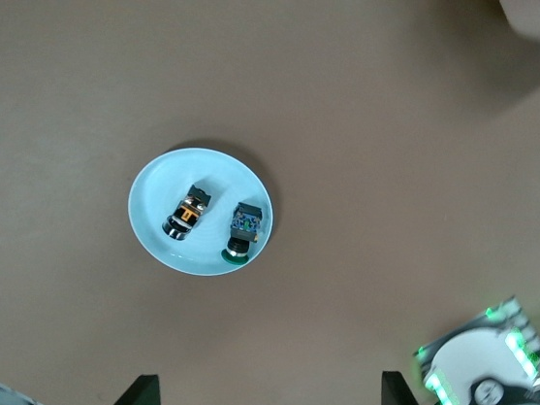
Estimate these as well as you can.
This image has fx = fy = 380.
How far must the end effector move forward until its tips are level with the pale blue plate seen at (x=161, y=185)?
Something like 33 centimeters.
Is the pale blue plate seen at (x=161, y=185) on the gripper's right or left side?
The answer is left.
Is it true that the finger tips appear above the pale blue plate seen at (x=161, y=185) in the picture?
No.
